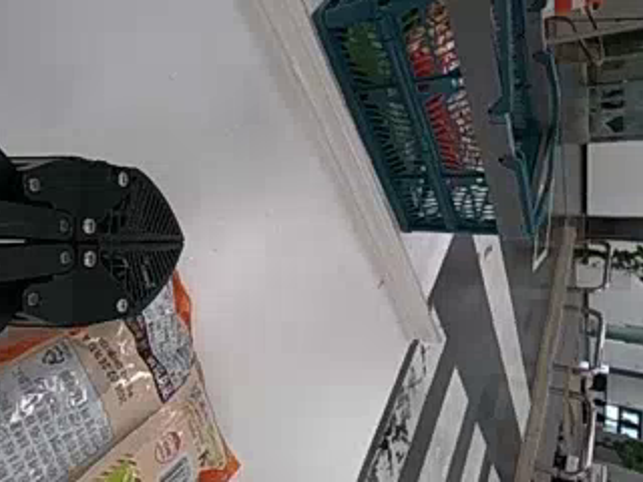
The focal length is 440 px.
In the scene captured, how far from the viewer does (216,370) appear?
329 mm

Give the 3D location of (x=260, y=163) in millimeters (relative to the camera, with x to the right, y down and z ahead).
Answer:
(-50, -63, 357)

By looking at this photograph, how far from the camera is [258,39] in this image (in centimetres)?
34.6

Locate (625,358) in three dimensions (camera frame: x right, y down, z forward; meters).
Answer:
(8.433, 3.264, 12.196)

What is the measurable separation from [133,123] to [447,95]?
29.7cm

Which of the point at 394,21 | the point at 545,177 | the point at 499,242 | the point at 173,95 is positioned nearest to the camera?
the point at 173,95

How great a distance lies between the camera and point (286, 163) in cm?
38.4

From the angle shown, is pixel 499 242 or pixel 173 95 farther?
pixel 499 242

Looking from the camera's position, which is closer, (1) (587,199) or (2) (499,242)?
(2) (499,242)

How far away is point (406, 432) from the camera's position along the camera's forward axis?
2547 millimetres

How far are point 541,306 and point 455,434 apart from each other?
3.722 meters

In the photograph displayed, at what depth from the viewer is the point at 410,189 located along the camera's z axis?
0.525 metres

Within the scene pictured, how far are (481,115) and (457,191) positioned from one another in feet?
0.362

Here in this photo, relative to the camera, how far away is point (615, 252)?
7.620m

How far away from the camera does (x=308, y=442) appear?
43.4 centimetres

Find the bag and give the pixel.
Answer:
[29,412]

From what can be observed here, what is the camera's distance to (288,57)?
36.3cm

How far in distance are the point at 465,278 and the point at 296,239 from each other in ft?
10.065
